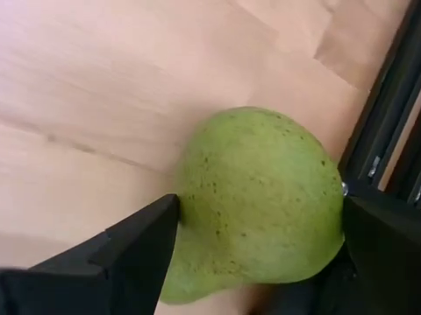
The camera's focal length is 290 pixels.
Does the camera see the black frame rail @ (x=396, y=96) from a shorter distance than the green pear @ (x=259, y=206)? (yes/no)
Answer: No.
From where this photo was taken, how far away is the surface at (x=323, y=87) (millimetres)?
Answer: Roughly 177 millimetres.
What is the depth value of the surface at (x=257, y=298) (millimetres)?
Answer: Roughly 190 millimetres.
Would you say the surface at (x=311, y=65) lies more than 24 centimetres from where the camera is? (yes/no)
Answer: No.
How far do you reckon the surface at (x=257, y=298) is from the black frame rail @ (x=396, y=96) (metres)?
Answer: Roughly 0.164 metres.
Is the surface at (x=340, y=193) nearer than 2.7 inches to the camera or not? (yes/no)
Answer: No.
